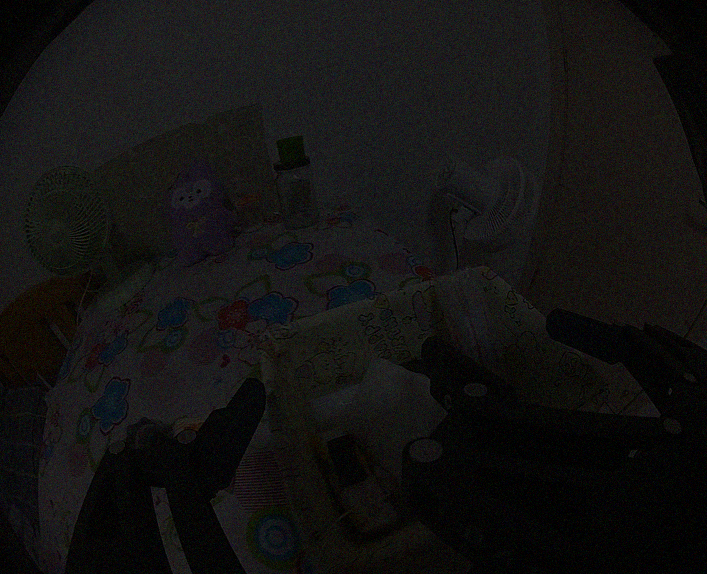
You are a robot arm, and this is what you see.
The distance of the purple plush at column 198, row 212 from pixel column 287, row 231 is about seven inches.
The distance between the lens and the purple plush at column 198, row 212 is seventeen inches.
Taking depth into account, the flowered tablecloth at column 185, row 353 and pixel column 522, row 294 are fifty-five inches apart.
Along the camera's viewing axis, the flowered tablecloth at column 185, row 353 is twelve inches out.
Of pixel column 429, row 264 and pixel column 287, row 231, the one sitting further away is pixel column 429, row 264.
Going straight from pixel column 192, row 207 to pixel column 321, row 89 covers fifteen inches.
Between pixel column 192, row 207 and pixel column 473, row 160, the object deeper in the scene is pixel column 473, row 160.
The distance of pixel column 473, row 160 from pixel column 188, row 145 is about thirty-two inches.
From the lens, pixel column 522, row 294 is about forty-seven inches away.
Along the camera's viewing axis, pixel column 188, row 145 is seventeen inches out.
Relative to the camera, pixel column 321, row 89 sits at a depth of nineteen inches.
